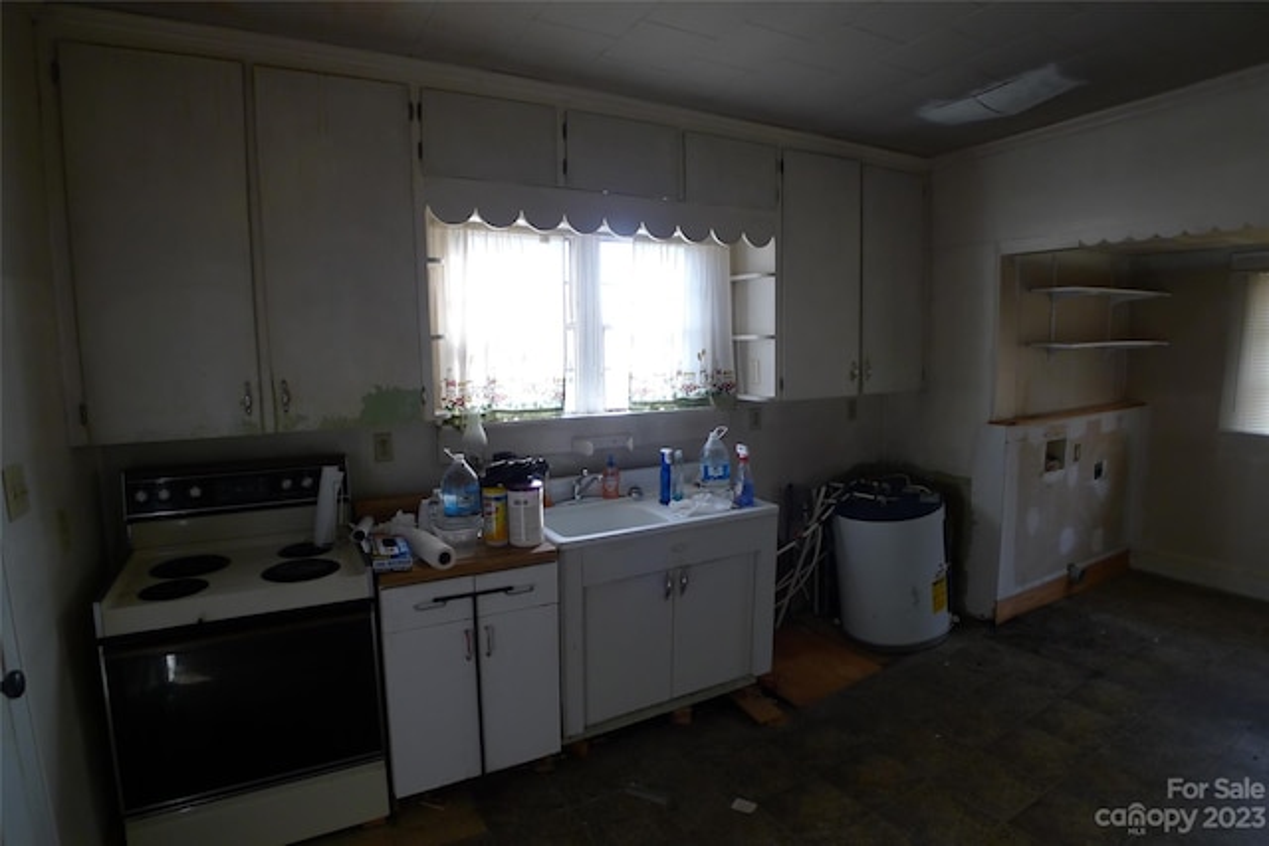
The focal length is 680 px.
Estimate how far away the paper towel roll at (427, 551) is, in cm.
212.9
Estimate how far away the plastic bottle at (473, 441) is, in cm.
261.4
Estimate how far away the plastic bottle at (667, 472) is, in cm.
285.7
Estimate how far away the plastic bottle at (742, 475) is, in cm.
283.2
